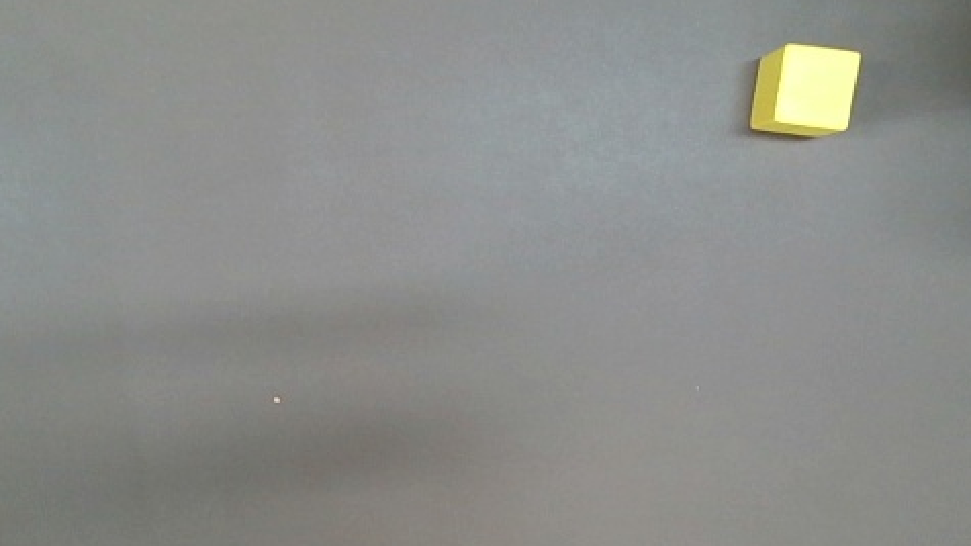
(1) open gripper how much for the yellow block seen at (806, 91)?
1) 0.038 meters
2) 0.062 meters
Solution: 2) 0.062 meters
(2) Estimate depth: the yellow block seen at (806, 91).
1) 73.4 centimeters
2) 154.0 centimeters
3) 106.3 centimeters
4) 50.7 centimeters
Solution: 4) 50.7 centimeters
